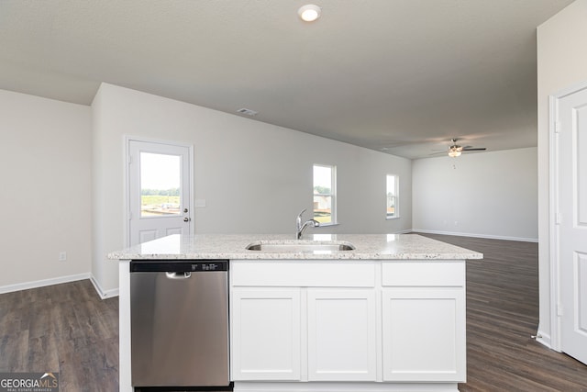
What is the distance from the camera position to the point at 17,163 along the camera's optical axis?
153 inches

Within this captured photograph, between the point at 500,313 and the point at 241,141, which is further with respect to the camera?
the point at 241,141

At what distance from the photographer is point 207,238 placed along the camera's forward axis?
94.3 inches

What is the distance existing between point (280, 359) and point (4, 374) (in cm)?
193

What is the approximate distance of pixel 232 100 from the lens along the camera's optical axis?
4.21 m

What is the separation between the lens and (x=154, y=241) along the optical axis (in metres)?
2.16

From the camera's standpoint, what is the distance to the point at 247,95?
3996mm

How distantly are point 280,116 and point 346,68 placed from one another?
202cm

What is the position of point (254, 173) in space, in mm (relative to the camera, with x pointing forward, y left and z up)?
(5297, 701, 412)

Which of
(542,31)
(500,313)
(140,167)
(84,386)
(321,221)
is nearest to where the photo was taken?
(84,386)

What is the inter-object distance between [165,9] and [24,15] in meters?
1.11

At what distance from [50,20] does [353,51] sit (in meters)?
2.54

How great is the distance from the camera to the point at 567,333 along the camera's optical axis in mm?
2221

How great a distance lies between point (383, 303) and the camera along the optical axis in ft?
5.70

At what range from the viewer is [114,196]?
3.67 m

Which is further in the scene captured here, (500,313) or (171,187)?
(171,187)

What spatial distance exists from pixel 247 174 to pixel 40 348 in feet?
11.3

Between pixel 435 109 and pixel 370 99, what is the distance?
1.19m

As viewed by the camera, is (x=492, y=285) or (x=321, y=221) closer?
(x=492, y=285)

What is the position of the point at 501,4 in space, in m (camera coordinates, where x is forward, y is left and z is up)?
(2.14, -1.51, 1.39)

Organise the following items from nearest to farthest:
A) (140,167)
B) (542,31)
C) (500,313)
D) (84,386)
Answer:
(84,386)
(542,31)
(500,313)
(140,167)

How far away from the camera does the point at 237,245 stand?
6.73ft

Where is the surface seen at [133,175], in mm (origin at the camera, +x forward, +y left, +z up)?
(3824, 2079, 262)
